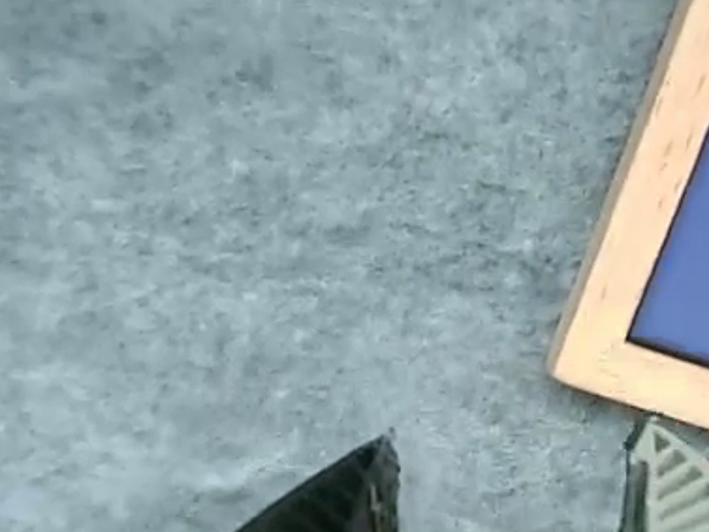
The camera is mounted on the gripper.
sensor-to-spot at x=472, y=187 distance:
141 mm
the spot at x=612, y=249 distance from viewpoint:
132 mm
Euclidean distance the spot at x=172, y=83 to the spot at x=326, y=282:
40 mm
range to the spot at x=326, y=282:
146 mm
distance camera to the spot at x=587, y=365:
137 mm
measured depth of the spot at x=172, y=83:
141 mm
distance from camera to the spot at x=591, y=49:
135 mm
